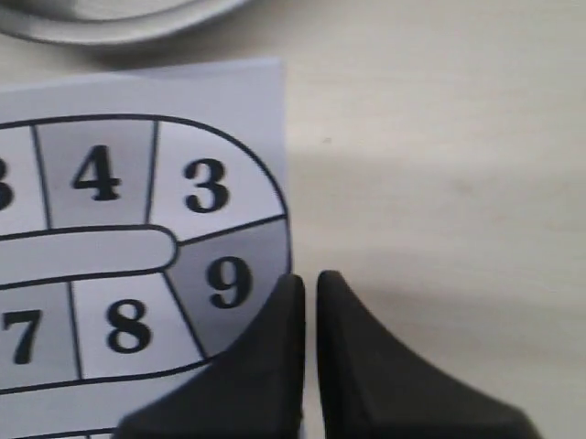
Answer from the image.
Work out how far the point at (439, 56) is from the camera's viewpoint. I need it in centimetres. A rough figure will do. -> 19
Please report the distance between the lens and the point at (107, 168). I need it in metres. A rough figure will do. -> 0.19
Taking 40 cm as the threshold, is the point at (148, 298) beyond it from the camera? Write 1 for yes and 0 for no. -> 0
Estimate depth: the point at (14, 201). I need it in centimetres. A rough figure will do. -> 19
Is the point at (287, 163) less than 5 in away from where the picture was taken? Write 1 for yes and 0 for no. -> 0
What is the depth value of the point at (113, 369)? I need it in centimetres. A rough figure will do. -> 20
